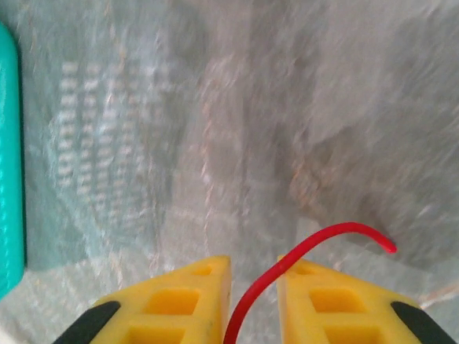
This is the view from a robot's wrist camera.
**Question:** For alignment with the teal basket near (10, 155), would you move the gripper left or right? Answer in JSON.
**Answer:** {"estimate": "left"}

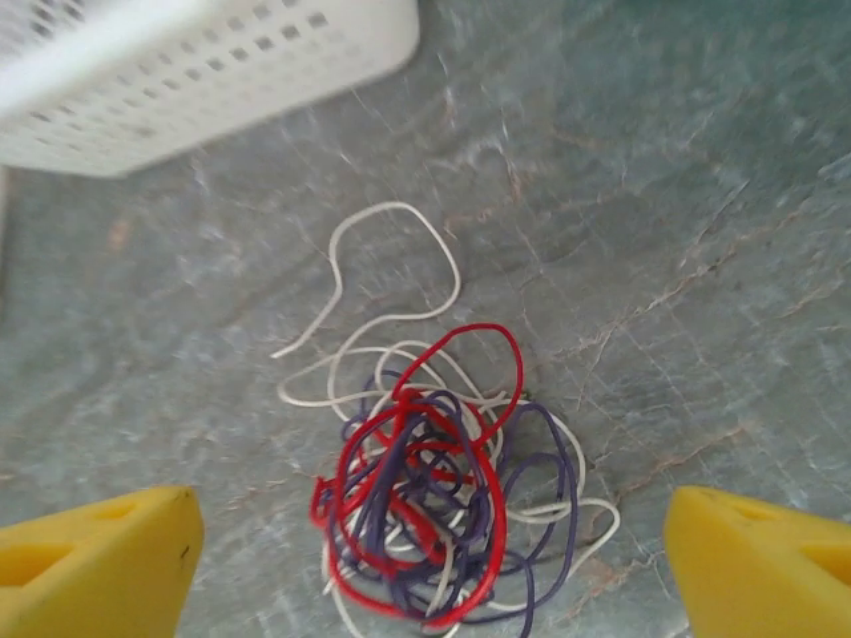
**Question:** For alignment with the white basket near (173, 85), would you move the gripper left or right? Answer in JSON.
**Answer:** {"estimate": "left"}

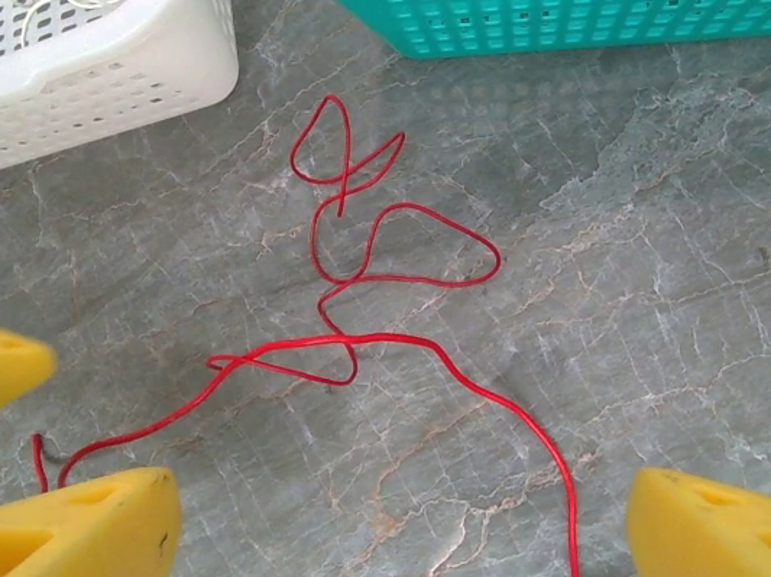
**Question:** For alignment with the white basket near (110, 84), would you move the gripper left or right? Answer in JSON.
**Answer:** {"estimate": "left"}

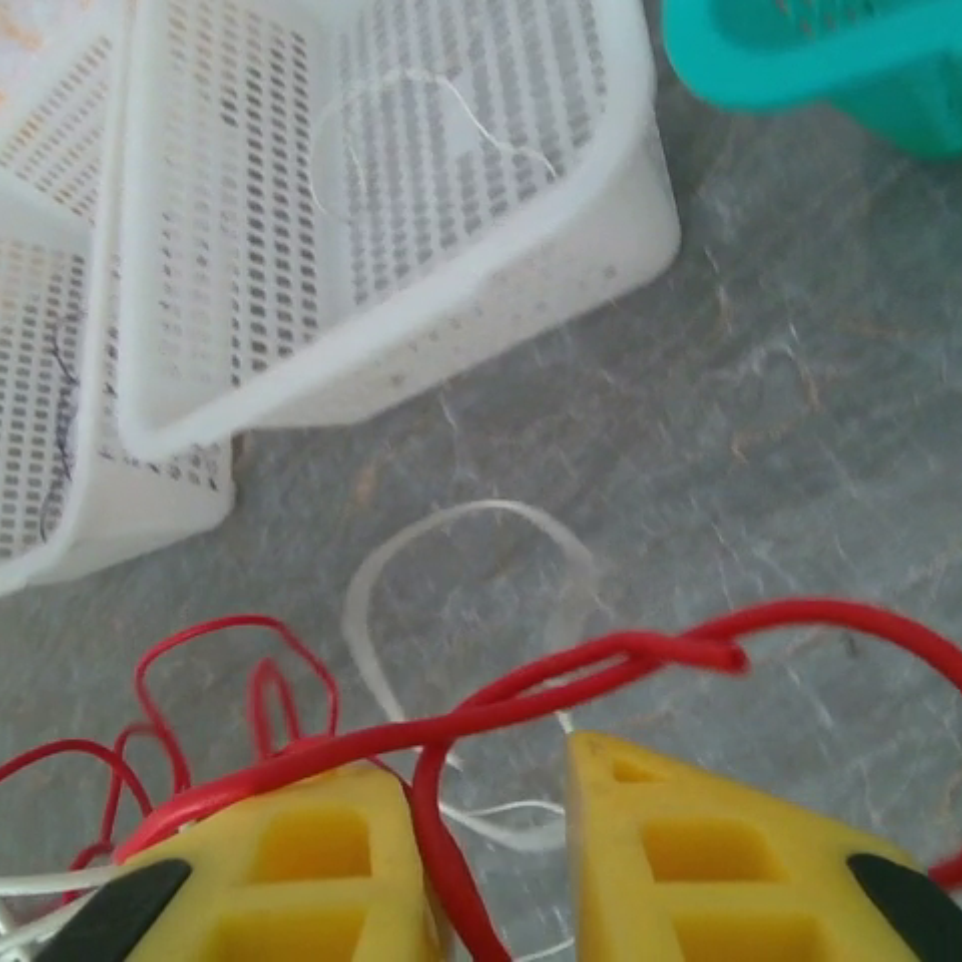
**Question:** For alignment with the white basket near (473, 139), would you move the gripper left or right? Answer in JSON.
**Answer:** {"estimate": "left"}

